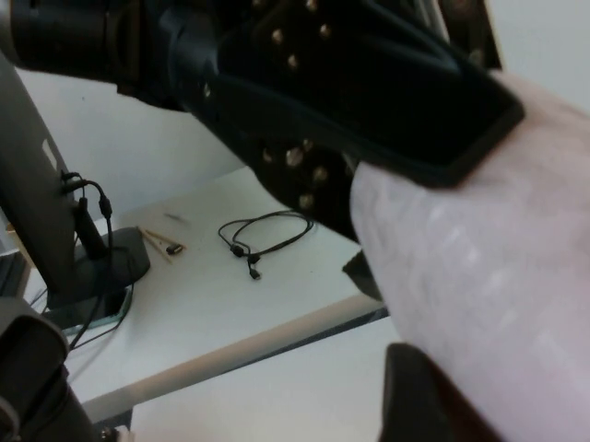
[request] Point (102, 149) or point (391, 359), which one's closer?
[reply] Point (391, 359) sits closer.
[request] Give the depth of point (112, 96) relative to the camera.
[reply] Point (112, 96) sits about 39.4 inches away.
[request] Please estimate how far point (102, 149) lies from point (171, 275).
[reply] Approximately 14.4 inches.
